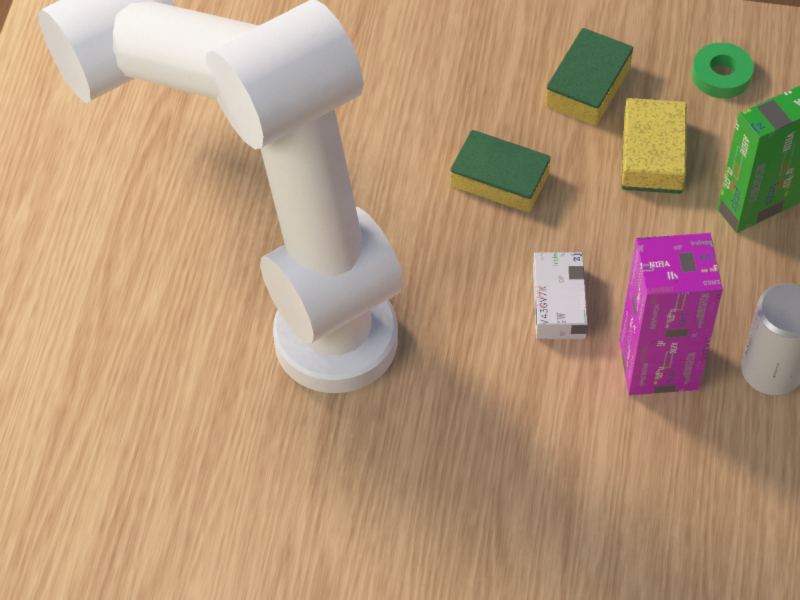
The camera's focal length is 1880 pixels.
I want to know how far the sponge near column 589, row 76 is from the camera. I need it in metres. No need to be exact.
2.2 metres

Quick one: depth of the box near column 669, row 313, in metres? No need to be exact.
1.9 metres

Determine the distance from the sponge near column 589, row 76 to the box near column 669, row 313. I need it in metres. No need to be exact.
0.4 metres

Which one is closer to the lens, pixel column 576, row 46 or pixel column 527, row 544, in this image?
Pixel column 527, row 544

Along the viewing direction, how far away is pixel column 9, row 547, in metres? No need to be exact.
1.9 metres

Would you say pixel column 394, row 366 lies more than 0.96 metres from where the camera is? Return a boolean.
True

